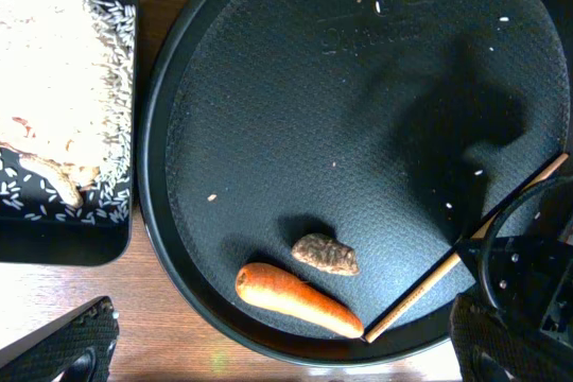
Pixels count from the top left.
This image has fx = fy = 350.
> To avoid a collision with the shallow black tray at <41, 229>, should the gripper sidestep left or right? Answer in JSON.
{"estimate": "right"}
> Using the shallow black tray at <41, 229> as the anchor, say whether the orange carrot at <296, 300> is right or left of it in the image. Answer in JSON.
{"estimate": "right"}
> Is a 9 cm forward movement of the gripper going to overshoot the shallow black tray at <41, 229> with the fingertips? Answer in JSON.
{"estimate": false}
